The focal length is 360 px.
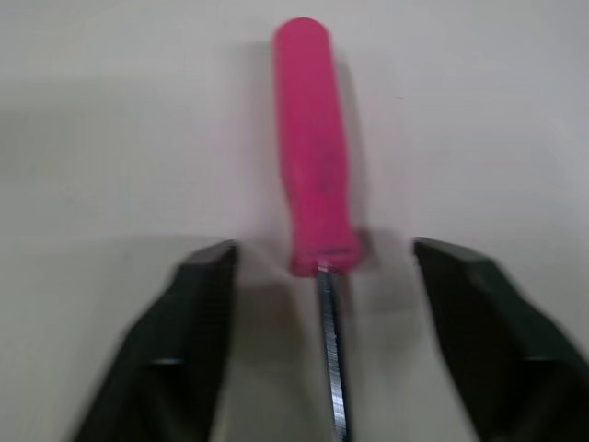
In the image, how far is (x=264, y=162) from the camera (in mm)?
110

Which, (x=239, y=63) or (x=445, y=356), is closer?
(x=445, y=356)

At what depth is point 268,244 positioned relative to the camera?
10.2 cm

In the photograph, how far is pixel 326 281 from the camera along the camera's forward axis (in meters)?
0.091

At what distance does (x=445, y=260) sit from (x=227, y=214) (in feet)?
0.192

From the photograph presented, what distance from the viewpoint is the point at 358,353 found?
91 mm

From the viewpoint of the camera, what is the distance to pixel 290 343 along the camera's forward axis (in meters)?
0.092

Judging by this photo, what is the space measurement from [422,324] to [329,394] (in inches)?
1.25

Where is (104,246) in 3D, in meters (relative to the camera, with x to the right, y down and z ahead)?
(-0.048, 0.005, 0.095)

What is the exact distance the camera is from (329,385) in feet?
0.272

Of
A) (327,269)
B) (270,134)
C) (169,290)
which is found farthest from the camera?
(270,134)

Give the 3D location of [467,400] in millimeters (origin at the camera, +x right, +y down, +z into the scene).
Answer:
(36, 35, 73)

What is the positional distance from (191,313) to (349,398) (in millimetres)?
42

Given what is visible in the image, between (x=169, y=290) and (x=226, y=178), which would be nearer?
(x=169, y=290)

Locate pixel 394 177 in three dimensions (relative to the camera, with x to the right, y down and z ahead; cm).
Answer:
(3.2, -1.5, 11.0)

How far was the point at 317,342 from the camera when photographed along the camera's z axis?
0.304 feet

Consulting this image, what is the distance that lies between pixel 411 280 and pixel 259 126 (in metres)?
0.065

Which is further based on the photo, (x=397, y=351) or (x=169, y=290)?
(x=397, y=351)

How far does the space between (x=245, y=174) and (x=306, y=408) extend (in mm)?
65

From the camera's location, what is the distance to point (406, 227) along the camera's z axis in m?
0.105

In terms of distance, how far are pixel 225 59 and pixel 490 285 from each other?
0.340 ft

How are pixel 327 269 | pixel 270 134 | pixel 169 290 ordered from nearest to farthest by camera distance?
pixel 169 290 < pixel 327 269 < pixel 270 134

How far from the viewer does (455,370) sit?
77mm
